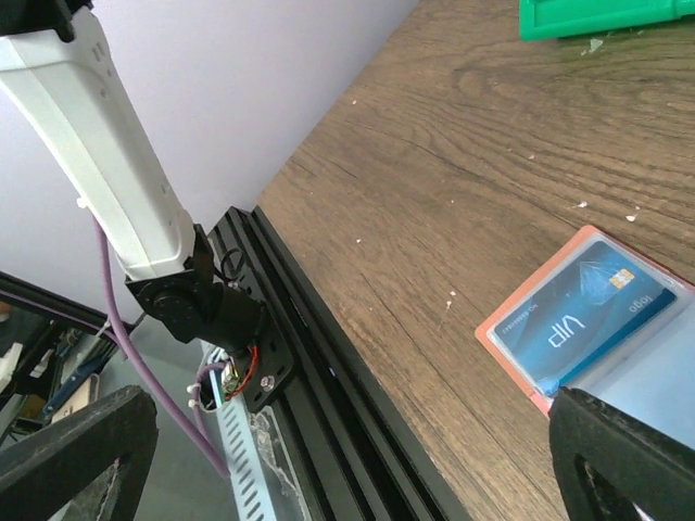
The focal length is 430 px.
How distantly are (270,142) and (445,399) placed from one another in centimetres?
53.7

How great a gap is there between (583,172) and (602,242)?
72 mm

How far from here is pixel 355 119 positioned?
1.881ft

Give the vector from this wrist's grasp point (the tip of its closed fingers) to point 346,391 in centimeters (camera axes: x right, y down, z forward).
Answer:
(0.0, 7.6, 26.1)

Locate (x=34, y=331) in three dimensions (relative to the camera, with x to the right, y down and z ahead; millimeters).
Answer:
(-875, 200, 1179)

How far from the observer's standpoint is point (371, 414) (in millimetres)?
328

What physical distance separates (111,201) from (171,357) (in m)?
0.346

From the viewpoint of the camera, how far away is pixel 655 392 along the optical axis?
0.205 metres

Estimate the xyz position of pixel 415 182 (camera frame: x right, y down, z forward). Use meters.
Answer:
(0.070, -0.078, 0.424)

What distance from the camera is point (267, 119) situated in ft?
2.233

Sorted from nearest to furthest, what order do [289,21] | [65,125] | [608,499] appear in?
[608,499] < [65,125] < [289,21]

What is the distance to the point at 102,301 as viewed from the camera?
70.3 cm

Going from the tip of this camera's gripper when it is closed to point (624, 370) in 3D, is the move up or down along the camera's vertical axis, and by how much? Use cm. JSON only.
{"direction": "down", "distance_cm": 2.3}

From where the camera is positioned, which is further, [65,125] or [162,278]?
[162,278]

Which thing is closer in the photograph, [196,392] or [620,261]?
[620,261]

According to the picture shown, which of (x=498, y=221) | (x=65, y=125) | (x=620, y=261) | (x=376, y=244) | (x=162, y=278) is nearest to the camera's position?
(x=620, y=261)

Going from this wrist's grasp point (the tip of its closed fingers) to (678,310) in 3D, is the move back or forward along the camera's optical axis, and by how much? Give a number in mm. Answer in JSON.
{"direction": "forward", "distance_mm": 120}

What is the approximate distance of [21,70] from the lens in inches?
9.60

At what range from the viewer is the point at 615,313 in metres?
0.234

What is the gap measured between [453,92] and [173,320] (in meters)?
0.369

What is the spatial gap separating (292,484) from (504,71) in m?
0.424

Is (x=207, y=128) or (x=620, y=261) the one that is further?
(x=207, y=128)

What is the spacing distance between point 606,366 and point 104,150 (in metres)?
0.337

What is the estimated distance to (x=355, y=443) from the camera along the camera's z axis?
1.049ft

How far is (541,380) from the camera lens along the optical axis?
0.244m

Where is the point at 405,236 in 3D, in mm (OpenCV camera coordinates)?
(56, -23, 396)

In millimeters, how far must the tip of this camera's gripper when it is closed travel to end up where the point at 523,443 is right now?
194
